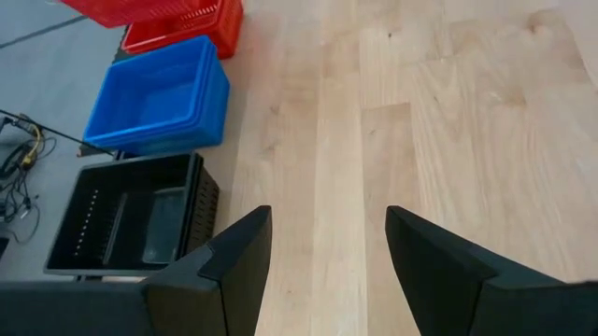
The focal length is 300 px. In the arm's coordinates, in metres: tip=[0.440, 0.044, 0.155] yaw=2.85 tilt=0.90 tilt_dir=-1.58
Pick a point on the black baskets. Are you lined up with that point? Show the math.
Black baskets: at (131, 219)
Where the gripper would land if it went straight down: (382, 284)
Gap right in the image ≈ -0.274 m
Gap up in the image ≈ 0.083 m
Image right, in the arm's axes = (cos(yaw), sin(yaw)) = (cos(2.85), sin(2.85)) = (-0.958, 0.287)
Image up, in the arm's axes = (-sin(yaw), cos(yaw)) = (-0.287, -0.958)
Move = gap right * image right + gap up * image up = -0.274 * (-0.958, 0.287) + 0.083 * (-0.287, -0.958) = (0.239, -0.158) m
Target = tip + move = (0.440, 0.044) + (0.239, -0.158) = (0.679, -0.114) m
Distance to move = sqrt(0.239^2 + (-0.158)^2) = 0.287 m
Lined up (within 0.02 m)? 0.287 >= 0.02, so no
